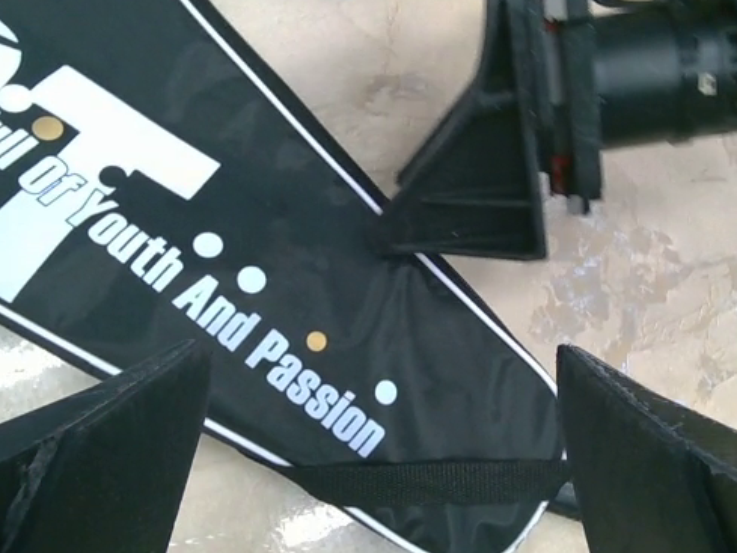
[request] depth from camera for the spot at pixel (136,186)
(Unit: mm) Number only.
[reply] 264
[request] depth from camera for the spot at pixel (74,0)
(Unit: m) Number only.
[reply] 0.278
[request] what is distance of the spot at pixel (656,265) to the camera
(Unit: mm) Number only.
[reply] 366
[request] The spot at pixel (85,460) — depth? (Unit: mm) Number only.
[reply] 95
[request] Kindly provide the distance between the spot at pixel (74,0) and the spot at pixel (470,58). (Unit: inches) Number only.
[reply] 8.5
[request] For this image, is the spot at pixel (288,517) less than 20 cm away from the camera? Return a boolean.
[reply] False
